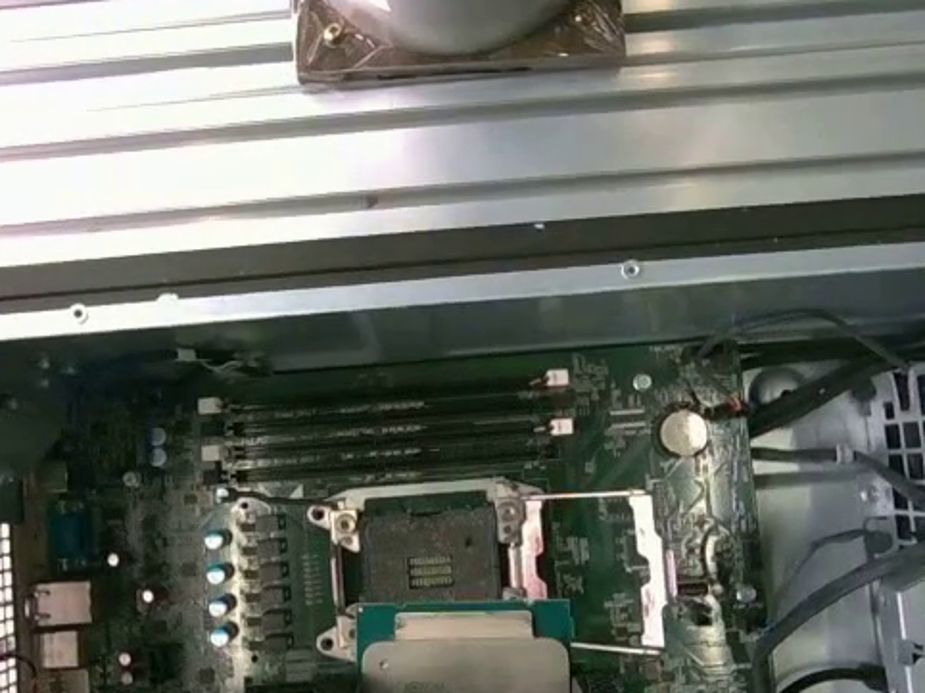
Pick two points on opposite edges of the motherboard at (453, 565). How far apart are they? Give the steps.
Physical span ≈ 30.1 cm
Edges: (47, 565), (758, 565)
Span in the image = 758 − 47 = 711 px
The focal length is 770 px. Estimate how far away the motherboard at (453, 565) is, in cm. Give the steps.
Distance from the camera = focal length × physical span / span in the image = 770 × 30.1 / 711 = 32.6 cm
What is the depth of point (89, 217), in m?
0.370
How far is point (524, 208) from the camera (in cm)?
36.4
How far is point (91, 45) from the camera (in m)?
0.377
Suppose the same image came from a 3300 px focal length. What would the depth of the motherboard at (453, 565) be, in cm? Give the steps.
Distance from the camera = focal length × physical span / span in the image = 3300 × 30.1 / 711 = 139.7 cm
